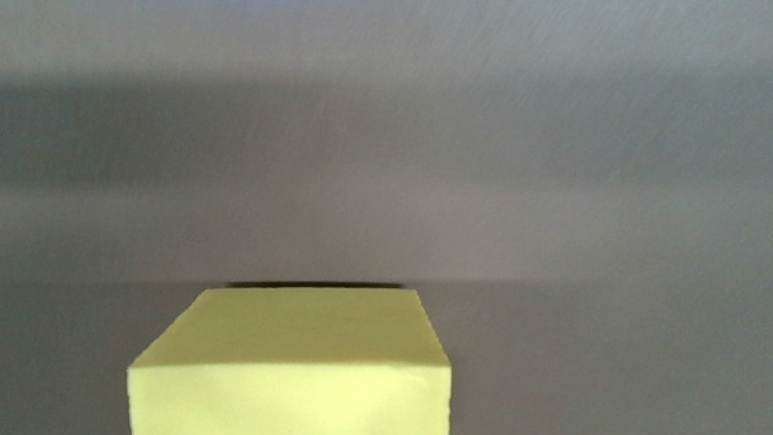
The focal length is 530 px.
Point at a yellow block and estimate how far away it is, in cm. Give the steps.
Location: (290, 408)
Edge pixels: (131, 423), (448, 423)
Size in pixels = 448 - 131 = 317 px
Physical size ≈ 6.2 cm
Depth = focal length * physical size / size in pixels = 530 * 6.2 / 317 = 10.4 cm
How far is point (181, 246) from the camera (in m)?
0.163
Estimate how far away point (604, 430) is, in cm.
18.1
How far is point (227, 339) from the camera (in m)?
0.115
